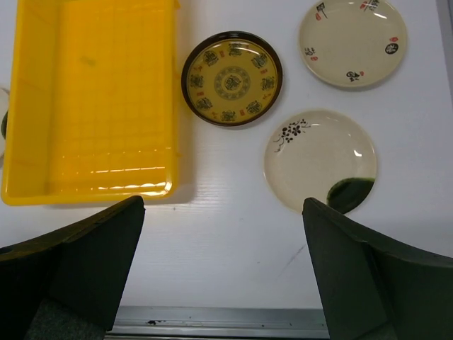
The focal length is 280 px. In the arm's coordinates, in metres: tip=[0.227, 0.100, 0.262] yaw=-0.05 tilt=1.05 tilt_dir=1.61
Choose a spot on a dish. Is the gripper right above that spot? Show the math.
Dish: at (320, 156)
Spot straight below the gripper: (256, 211)
Gap right in the image ~ 0.090 m
Gap up in the image ~ 0.078 m
Image right, in the arm's axes = (cos(yaw), sin(yaw)) = (cos(-0.05), sin(-0.05)) = (0.999, -0.050)
Image up, in the arm's axes = (-sin(yaw), cos(yaw)) = (0.050, 0.999)
Move = gap right * image right + gap up * image up = 0.090 * (0.999, -0.050) + 0.078 * (0.050, 0.999) = (0.094, 0.073) m
New position = tip + move = (0.227, 0.100) + (0.094, 0.073) = (0.321, 0.173) m
Distance to move = sqrt(0.094**2 + 0.073**2) = 0.119 m
Lined up (within 0.02 m)? 0.119 >= 0.02, so no
